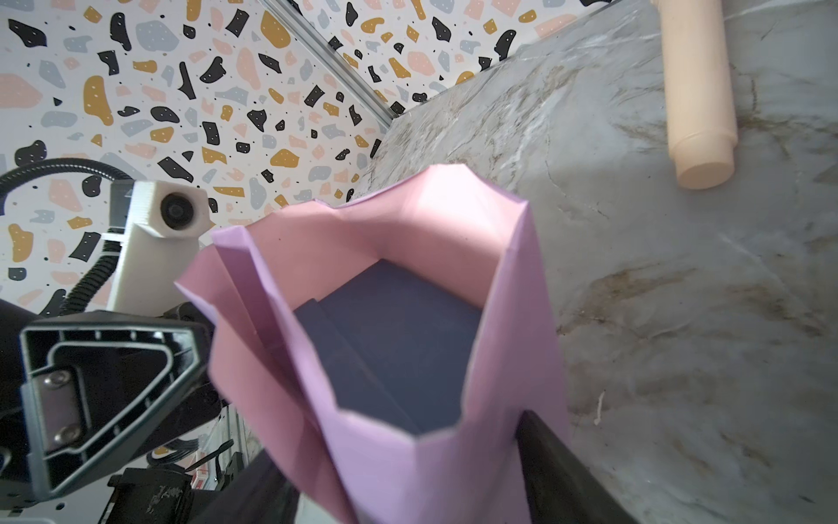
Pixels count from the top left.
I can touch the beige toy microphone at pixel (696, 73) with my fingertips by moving 19.0 cm right, 10.3 cm up and 16.1 cm forward.
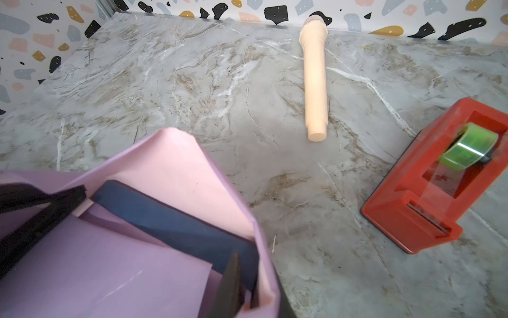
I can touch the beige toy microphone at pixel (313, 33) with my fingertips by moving 11.3 cm right, 12.7 cm up and 30.3 cm forward.
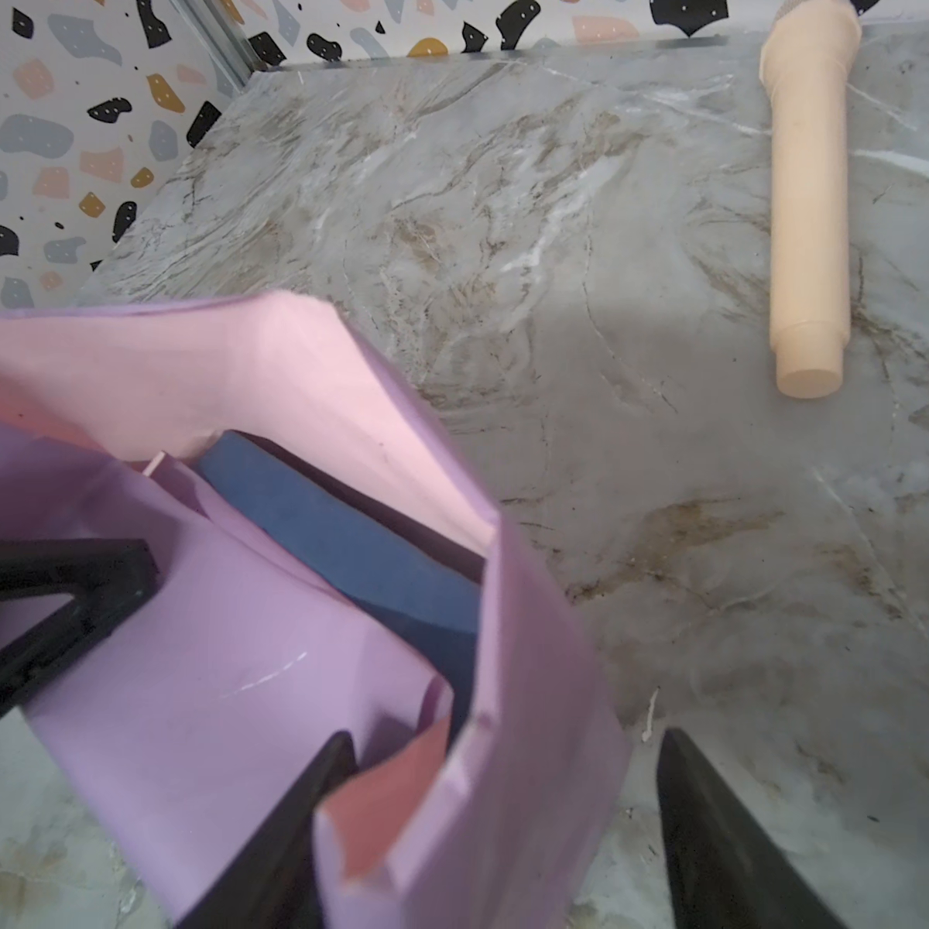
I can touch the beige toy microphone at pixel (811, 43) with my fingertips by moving 16.3 cm right, 14.7 cm up and 27.2 cm forward.
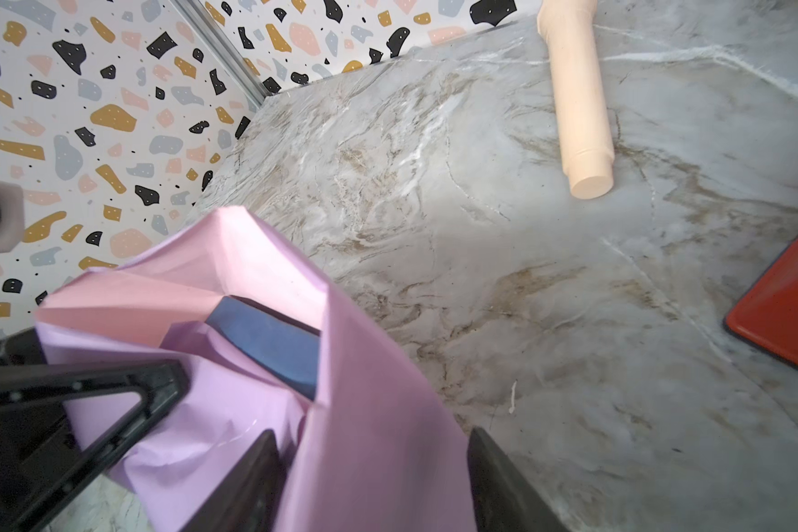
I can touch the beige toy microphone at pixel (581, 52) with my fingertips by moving 17.4 cm right, 12.4 cm up and 23.5 cm forward.
